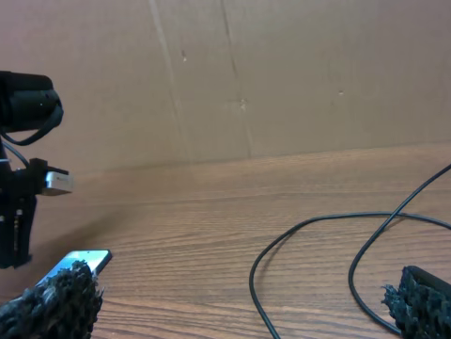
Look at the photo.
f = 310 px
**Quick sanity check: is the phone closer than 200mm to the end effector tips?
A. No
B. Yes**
A.

